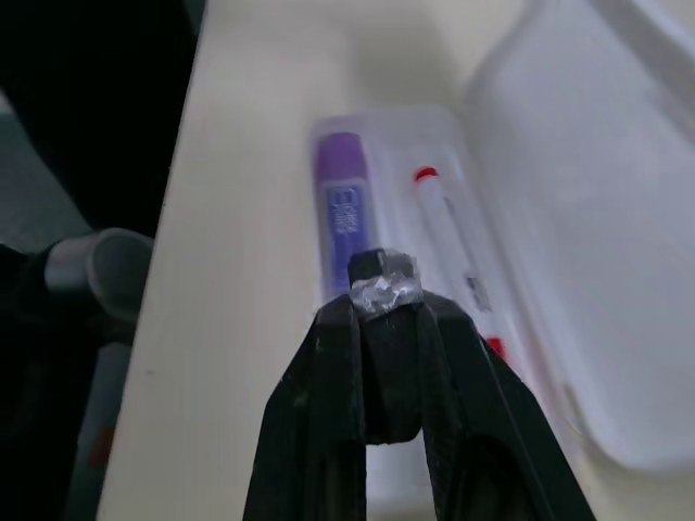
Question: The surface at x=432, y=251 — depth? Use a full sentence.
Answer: The surface at x=432, y=251 appears at a camera distance of 8.3 inches.

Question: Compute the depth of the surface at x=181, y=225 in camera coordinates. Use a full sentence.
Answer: The surface at x=181, y=225 appears at a camera distance of 9.0 inches.

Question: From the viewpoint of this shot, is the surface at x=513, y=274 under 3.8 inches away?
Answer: No

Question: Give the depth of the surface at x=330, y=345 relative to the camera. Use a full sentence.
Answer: The camera sees the surface at x=330, y=345 at a depth of 2.9 inches.

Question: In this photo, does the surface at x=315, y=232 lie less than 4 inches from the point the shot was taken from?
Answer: No

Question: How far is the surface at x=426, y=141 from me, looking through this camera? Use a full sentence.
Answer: The camera sees the surface at x=426, y=141 at a depth of 9.9 inches.

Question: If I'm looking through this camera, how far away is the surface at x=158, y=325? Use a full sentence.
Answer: In camera coordinates, the surface at x=158, y=325 has a depth of 7.7 inches.

